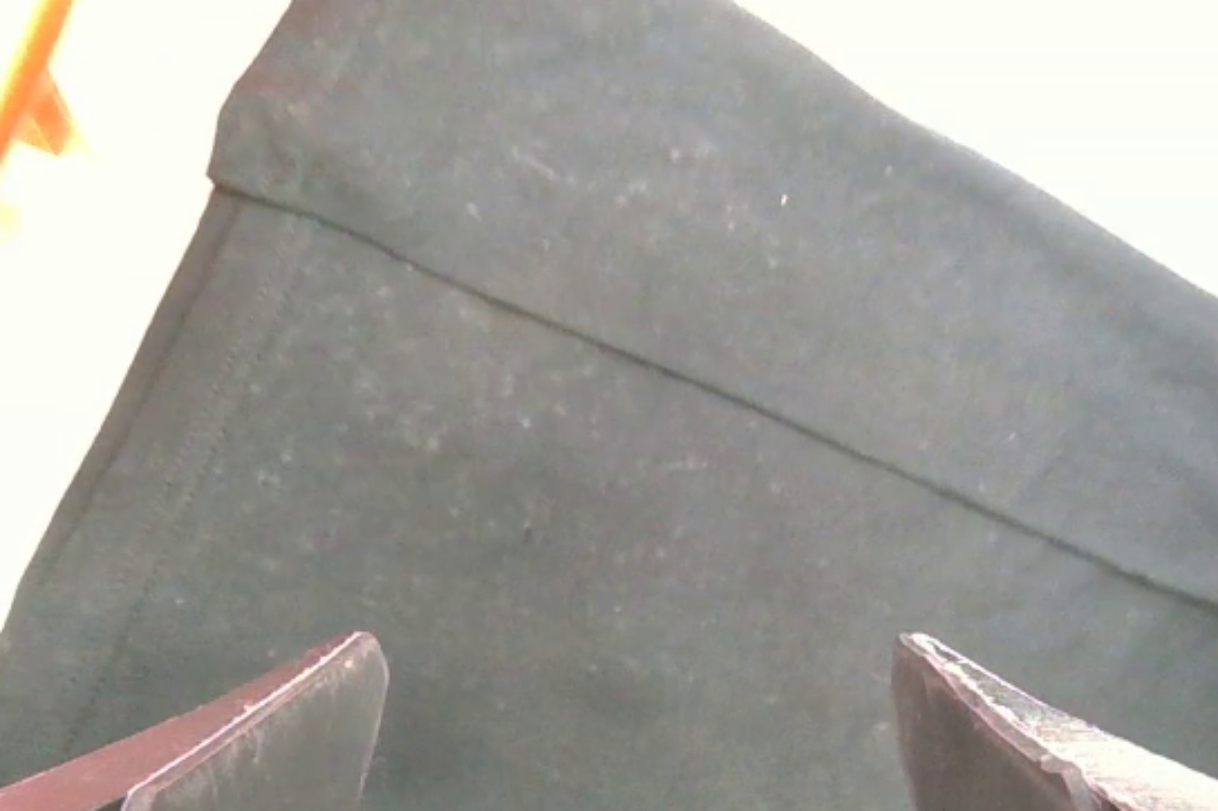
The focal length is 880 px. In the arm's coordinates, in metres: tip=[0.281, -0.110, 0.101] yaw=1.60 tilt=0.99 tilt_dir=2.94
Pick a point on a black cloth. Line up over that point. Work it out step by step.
Black cloth: pixel (594, 359)
Going straight down, the gripper lands at: (531, 637)
Gap right in the picture ≈ 0.015 m
Gap up in the picture ≈ 0.078 m
Picture right, in the arm's axes = (cos(yaw), sin(yaw)) = (cos(1.60), sin(1.60)) = (-0.029, 1.000)
Picture up, in the arm's axes = (-sin(yaw), cos(yaw)) = (-1.000, -0.029)
Move = gap right × picture right + gap up × picture up = 0.015 × (-0.029, 1.000) + 0.078 × (-1.000, -0.029) = (-0.078, 0.013) m
Target = tip + move = (0.281, -0.110) + (-0.078, 0.013) = (0.203, -0.097) m
Distance to move = √((-0.078)² + 0.013²) = 0.079 m
Lined up already (within 0.02 m)? 0.079 ≥ 0.02, so no
